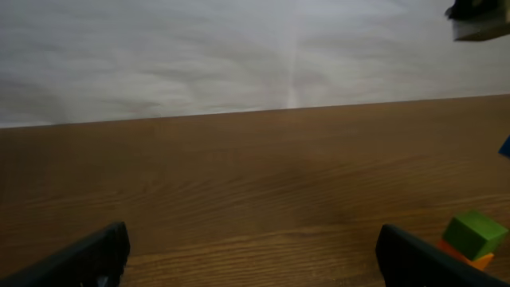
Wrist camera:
Operator: How far off is the green cube at column 475, row 233 from the hand's fingertips (mm)? Digits only.
Robot: 217
